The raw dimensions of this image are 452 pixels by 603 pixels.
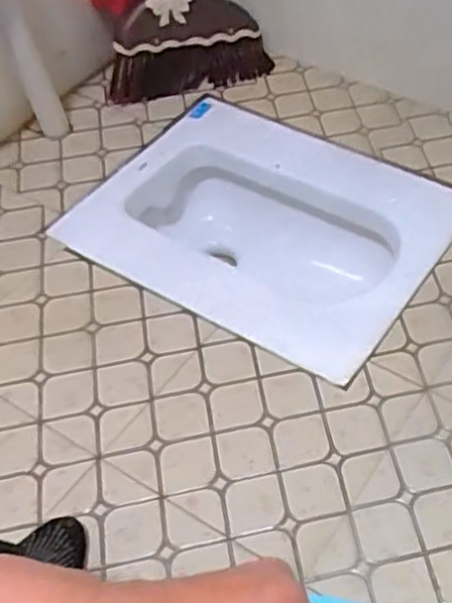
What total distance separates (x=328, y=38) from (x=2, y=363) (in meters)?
0.967

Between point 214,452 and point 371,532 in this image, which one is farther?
point 214,452

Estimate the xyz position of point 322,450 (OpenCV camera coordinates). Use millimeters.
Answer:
(121, 190, 829)

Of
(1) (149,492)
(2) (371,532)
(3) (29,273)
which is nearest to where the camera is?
(2) (371,532)

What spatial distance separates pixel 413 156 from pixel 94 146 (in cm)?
63.3

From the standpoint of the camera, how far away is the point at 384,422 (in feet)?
2.765

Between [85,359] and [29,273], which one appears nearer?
[85,359]

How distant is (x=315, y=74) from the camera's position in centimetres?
136.2

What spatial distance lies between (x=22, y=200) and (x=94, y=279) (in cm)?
32.1

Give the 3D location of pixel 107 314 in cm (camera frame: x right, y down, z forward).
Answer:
(-17.3, 2.5, 105.4)

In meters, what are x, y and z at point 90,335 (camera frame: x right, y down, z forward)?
(-0.194, 0.055, 1.032)

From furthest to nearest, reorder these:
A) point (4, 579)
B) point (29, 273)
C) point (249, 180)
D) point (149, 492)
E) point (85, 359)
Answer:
point (249, 180) > point (29, 273) > point (85, 359) > point (149, 492) > point (4, 579)

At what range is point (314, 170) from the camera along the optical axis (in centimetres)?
119.6

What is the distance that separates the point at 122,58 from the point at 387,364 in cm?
82.4

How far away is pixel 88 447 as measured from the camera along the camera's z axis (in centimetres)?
88.9

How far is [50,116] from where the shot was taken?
53.69 inches

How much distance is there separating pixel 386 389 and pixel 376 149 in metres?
0.525

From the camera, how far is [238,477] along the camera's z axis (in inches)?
32.50

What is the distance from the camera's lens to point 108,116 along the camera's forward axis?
4.674ft

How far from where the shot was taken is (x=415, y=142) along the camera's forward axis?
3.975ft

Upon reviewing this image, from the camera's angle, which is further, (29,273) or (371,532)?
(29,273)

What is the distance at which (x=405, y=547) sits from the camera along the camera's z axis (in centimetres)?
73.0

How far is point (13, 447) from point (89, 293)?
27.4 cm
